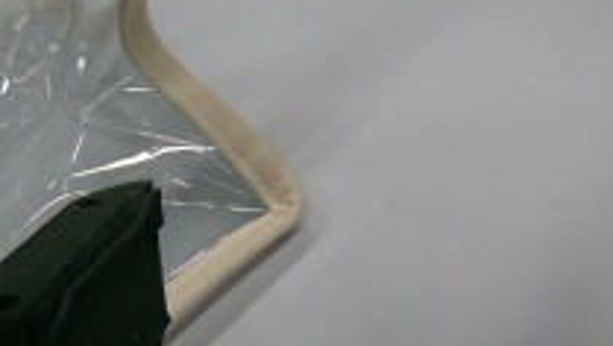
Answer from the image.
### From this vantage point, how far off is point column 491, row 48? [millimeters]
226 millimetres.

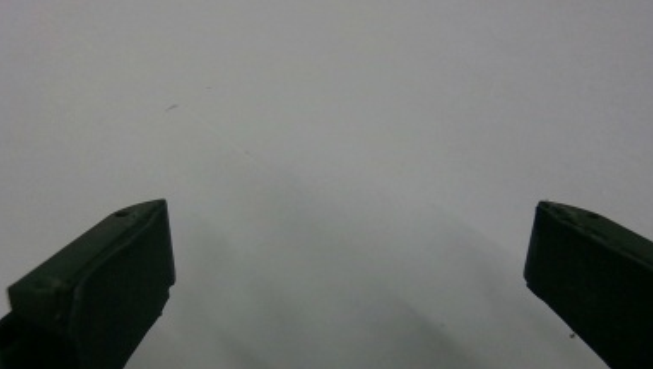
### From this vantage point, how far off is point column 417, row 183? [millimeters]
151 millimetres.

